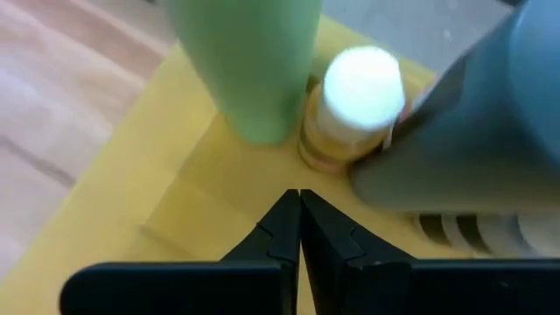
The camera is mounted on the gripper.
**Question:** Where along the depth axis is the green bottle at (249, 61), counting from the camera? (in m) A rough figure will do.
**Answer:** around 0.08 metres

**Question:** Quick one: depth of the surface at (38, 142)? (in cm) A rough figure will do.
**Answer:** around 19 centimetres

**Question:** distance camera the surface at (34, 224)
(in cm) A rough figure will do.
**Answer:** around 18 centimetres

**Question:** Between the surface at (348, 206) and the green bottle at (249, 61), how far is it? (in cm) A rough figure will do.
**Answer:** around 12 centimetres

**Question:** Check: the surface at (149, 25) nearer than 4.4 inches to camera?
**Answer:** nope

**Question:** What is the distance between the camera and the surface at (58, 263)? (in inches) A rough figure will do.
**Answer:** around 7 inches

